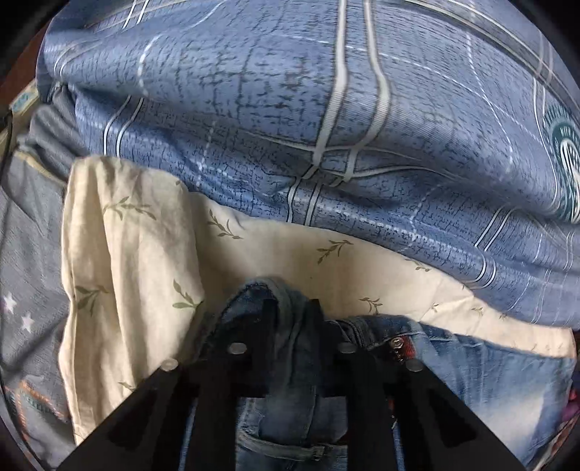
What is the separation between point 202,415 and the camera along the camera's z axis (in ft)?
0.150

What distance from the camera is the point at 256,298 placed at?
11.2cm

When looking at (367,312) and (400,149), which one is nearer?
(400,149)

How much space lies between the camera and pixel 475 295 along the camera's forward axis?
141 millimetres

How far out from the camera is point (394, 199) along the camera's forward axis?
111 mm

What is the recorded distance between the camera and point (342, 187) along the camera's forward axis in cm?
10.8

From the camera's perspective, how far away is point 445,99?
0.170 ft

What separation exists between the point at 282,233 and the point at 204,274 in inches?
1.99

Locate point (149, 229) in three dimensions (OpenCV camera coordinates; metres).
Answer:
(-0.069, -0.010, 0.094)

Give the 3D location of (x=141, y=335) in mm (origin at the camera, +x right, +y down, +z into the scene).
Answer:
(-70, 41, 83)

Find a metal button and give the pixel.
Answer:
(397, 342)

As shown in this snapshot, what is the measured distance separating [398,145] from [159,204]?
11.7 centimetres

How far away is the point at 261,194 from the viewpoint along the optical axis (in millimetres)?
130

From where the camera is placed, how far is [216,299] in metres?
0.115

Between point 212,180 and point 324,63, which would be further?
point 212,180

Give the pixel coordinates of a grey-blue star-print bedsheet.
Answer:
(25, 290)

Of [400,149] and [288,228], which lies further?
[288,228]

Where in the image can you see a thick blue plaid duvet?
(290,127)

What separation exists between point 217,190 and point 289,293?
0.075m

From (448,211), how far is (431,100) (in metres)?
0.082
